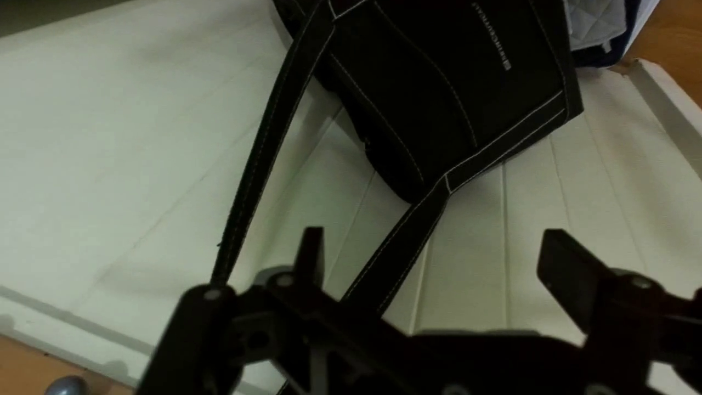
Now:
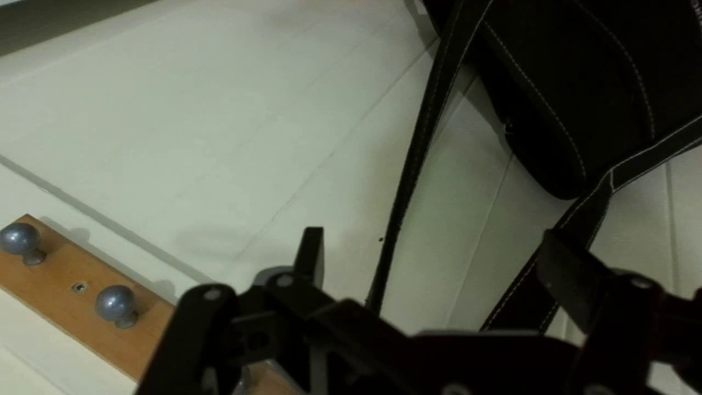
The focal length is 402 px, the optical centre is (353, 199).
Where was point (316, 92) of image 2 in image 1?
[187, 122]
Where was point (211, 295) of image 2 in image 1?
on the gripper
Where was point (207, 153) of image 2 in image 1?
[63, 186]
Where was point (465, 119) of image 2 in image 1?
[333, 139]
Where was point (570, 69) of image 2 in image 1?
[404, 92]
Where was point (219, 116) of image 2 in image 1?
[79, 148]
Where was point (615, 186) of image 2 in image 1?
[451, 188]
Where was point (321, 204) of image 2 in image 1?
[188, 226]
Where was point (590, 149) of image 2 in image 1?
[424, 158]
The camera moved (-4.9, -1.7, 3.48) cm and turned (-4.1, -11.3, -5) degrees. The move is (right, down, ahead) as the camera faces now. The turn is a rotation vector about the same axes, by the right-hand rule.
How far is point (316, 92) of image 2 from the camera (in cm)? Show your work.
Same point in image 1: (187, 122)
Lens distortion: small
With the camera's turn undone = (187, 122) rotated by (4.1, 11.3, 5) degrees = (280, 87)
Shift in x = 280 - 316 = -36 px
Pixels from centre = 280 - 353 = -73 px
Depth = (focal length · move right - pixels from centre · move ahead) / shift = (402 · (-4.9) - (-73) · 3.48) / (-36) = (-1969.8 - (-254.04)) / (-36) = -1715.76 / (-36) = 47.7 cm
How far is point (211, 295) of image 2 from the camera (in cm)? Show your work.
Same point in image 1: it moves with the camera, so can't triangulate
Depth by eye ≈ 10.5 cm
